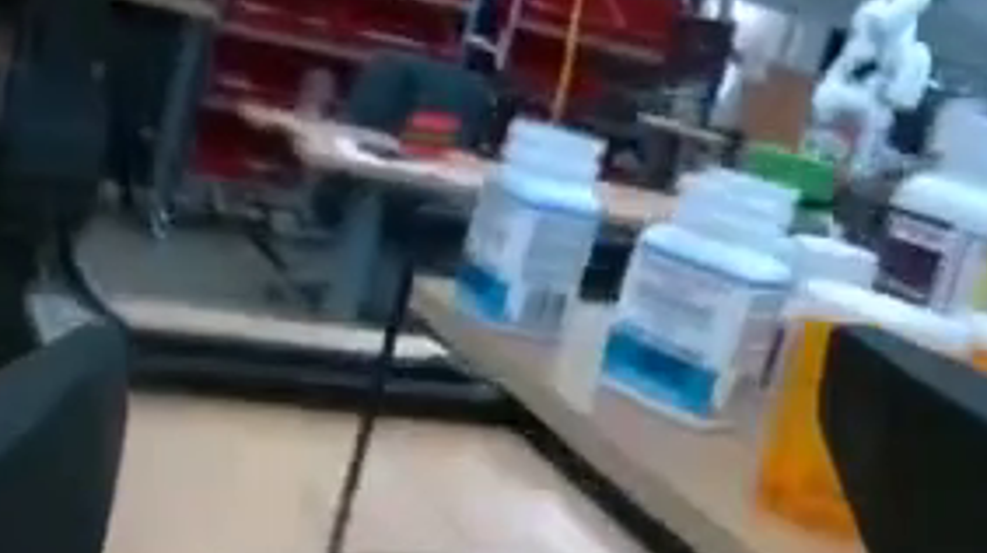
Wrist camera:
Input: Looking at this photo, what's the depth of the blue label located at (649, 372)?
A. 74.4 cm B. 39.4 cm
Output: B
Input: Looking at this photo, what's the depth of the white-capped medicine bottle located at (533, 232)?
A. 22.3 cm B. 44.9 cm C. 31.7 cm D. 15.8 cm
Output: B
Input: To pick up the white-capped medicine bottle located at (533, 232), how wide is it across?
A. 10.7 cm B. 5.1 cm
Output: B
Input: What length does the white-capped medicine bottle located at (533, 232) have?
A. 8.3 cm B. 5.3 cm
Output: A
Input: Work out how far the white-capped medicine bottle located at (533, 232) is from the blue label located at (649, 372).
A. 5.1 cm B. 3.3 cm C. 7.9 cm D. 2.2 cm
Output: C
